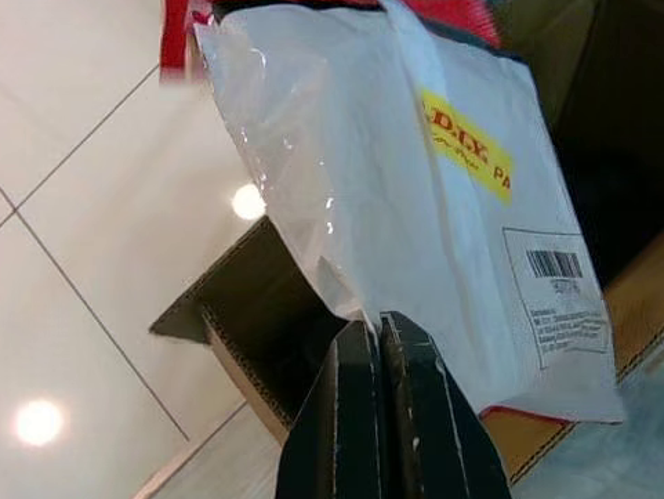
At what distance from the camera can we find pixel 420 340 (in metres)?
0.093

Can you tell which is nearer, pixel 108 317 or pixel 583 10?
pixel 583 10

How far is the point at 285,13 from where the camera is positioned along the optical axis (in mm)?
127

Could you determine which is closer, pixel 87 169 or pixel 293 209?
pixel 293 209

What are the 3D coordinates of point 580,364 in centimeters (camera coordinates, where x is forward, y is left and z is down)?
(16.2, -7.3, 3.4)

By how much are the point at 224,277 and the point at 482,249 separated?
27.7 cm

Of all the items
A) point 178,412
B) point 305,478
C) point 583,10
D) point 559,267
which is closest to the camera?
point 305,478

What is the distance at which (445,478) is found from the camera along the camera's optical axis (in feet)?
0.213

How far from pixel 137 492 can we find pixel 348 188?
658mm

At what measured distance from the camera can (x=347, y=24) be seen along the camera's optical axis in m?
0.136

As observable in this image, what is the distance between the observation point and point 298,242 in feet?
0.401

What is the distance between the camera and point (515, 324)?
0.152 metres

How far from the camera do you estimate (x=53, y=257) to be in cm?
80.7

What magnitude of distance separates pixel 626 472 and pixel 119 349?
613 mm

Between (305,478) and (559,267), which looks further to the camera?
(559,267)

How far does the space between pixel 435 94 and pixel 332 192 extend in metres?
0.050

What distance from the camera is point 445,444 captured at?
6.9 centimetres

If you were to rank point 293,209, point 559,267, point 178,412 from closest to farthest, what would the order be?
point 293,209, point 559,267, point 178,412

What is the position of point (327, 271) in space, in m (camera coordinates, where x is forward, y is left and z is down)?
(0.118, 0.001, 0.005)

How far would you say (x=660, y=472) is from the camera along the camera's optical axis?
56.1 centimetres

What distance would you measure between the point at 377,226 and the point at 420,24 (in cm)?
6.6

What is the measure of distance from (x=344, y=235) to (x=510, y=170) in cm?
7.7

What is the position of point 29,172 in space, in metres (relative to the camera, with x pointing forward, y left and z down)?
(0.842, 0.446, -0.114)
